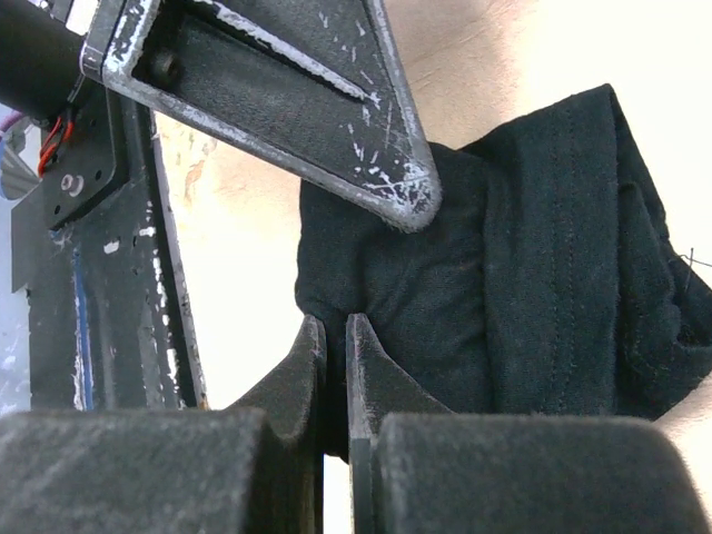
(1) 2 cm: is the surface at (635, 495) farther than that from the camera?
Solution: Yes
(2) How far does the camera sit from the surface at (318, 193)?
Solution: 15.1 cm
(3) How far is the surface at (488, 219) from me, looking through this camera?
Solution: 14.4 cm
(4) What distance separates the surface at (316, 417) from the camera?
Solution: 7.2 cm
(5) The surface at (258, 151) is how far from the camera?
Solution: 11.1 cm
(6) How far is the surface at (349, 313) away from the surface at (488, 219)?
Solution: 5.0 cm
(7) what depth is the surface at (444, 156) at
Solution: 15.0 cm
(8) What depth would a depth sensor at the camera report for the surface at (349, 313)?
Solution: 14.1 cm
